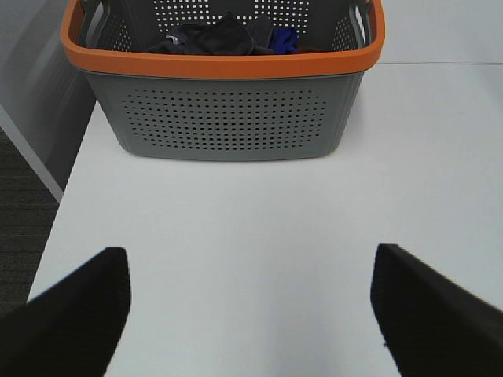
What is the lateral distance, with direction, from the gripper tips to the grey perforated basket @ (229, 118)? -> 2.1 cm left
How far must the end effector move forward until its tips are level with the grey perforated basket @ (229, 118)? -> 37.2 cm
